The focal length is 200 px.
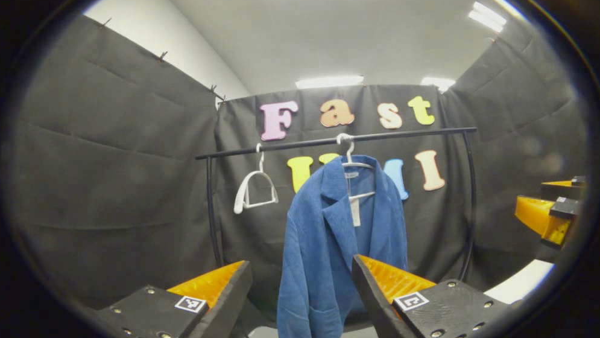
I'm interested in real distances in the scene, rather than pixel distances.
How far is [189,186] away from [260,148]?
757 mm

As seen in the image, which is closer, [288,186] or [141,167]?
[141,167]

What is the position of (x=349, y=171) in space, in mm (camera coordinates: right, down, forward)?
(141, 9, 535)

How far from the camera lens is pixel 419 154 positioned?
106.8cm

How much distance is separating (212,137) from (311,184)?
1.212m

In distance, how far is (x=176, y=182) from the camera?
37.56 inches

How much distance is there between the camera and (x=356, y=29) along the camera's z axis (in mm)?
1624

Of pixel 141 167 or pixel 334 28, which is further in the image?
pixel 334 28

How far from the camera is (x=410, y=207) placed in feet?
3.428

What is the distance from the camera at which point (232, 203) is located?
1.188m

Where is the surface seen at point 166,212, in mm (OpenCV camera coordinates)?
(-715, 273, 828)

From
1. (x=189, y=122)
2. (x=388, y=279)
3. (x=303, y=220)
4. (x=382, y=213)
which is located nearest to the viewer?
(x=388, y=279)

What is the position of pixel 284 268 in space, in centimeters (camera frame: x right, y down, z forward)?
(-3.3, 24.8, 37.2)

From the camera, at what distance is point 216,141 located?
4.585ft

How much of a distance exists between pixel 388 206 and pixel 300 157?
826mm

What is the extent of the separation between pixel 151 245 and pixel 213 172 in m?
0.717

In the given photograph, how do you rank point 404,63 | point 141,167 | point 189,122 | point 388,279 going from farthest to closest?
point 404,63 → point 189,122 → point 141,167 → point 388,279

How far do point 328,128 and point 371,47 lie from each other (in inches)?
68.10

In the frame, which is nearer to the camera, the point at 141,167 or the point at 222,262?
the point at 141,167

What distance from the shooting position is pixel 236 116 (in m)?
1.463

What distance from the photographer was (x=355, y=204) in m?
0.518

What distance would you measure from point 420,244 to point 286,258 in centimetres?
103.4

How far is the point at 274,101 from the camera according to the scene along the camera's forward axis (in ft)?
4.817
